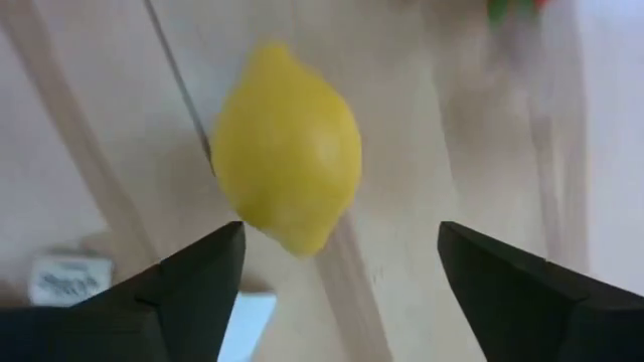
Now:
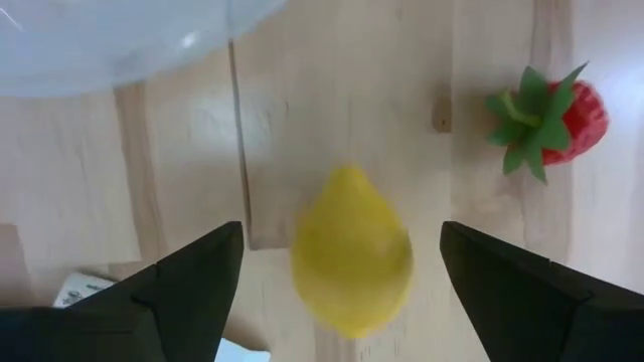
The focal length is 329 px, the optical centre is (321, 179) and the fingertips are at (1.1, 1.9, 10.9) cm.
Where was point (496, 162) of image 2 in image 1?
[481, 24]
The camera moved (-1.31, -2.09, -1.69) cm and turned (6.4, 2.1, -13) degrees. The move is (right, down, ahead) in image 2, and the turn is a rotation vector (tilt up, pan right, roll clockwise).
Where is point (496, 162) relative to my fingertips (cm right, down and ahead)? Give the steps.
Match in image 1: (481, 24)
Lens distortion: small
Corrected for the turn = (481, 24) rotated by (-6.4, -2.1, 13) degrees = (486, 105)
Disparity in y = 105 - 162 = -57 px
Pixels from centre = 105 - 179 = -74 px
Depth = (focal length × move down - pixels from centre × move ahead) / disparity = (329 × (-2.09) - (-74) × (-1.69)) / (-57) = (-687.61 - 125.06) / (-57) = -812.67 / (-57) = 14.3 cm
Right of the camera = (x - centre x) × depth / focal length = (496 - 321) × 14.3 / 329 = 7.6 cm
Down from the camera = (y - centre y) × depth / focal length = (162 - 179) × 14.3 / 329 = -0.7 cm
From the fingertips = (right, down, depth) - fingertips = (7.6, -0.7, 14.3) - (1.1, 1.9, 10.9) = (6.5, -2.6, 3.4) cm
Between the fingers? no
